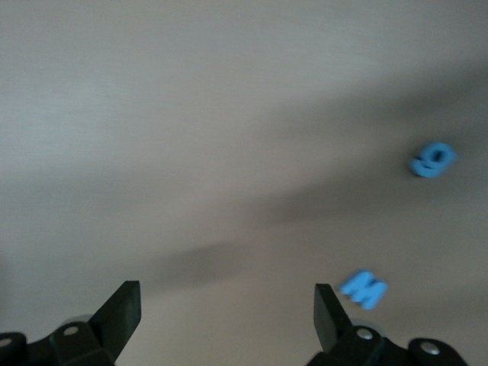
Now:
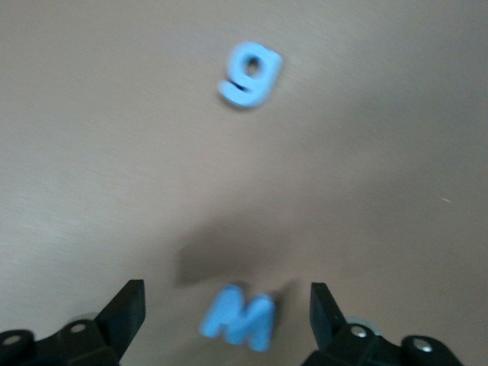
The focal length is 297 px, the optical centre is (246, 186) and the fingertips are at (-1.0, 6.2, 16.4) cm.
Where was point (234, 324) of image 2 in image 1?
[360, 290]
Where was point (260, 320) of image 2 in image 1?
[374, 292]
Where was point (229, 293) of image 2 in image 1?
[365, 274]
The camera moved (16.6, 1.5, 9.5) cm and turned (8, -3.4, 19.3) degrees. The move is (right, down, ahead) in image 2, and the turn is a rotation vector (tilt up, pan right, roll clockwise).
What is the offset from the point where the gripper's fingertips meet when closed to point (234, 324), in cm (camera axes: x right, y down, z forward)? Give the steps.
Same point in image 1: (360, 290)
Lens distortion: small
Corrected for the turn = (360, 290) rotated by (-8, 3.4, -19.3) degrees = (425, 291)
Shift in x = 425 - 234 = 191 px
Pixels from centre = 425 - 246 = 179 px
Depth = (focal length × move right - pixels from centre × move ahead) / shift = (297 × 16.6 - 179 × 9.5) / 191 = (4930.2 - 1700.5) / 191 = 3229.7 / 191 = 16.9 cm
Right of the camera = (x - centre x) × depth / focal length = (234 - 246) × 16.9 / 297 = -0.7 cm
Down from the camera = (y - centre y) × depth / focal length = (324 - 186) × 16.9 / 297 = 7.9 cm
Offset = (right, down, depth) - fingertips = (-0.7, 7.9, 16.9) - (-1.0, 6.2, 16.4) = (0.3, 1.7, 0.5) cm
If I closed now, would that point be between the fingertips? maybe
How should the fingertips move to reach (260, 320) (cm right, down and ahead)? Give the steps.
Same point in image 1: (374, 292)
Lens distortion: small
Corrected for the turn = (374, 292) rotated by (-8, 3.4, -19.3) degrees = (440, 288)
Shift in x = 440 - 260 = 180 px
Pixels from centre = 440 - 246 = 194 px
Depth = (focal length × move right - pixels from centre × move ahead) / shift = (297 × 16.6 - 194 × 9.5) / 180 = (4930.2 - 1843) / 180 = 3087.2 / 180 = 17.2 cm
Right of the camera = (x - centre x) × depth / focal length = (260 - 246) × 17.2 / 297 = 0.8 cm
Down from the camera = (y - centre y) × depth / focal length = (320 - 186) × 17.2 / 297 = 7.8 cm
Offset = (right, down, depth) - fingertips = (0.8, 7.8, 17.2) - (-1.0, 6.2, 16.4) = (1.8, 1.6, 0.8) cm
If I closed now, would that point be between the fingertips? maybe
